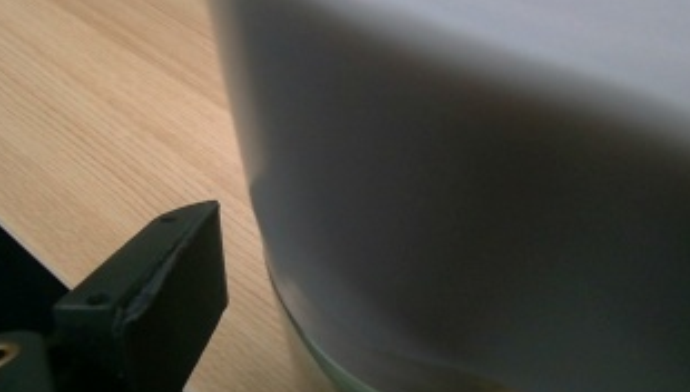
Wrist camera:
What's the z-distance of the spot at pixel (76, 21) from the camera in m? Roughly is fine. 0.23 meters.
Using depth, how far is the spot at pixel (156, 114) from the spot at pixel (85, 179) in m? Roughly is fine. 0.04 meters.
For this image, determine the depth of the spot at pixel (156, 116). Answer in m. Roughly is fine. 0.20 meters.
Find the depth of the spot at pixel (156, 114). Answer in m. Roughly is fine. 0.20 meters.
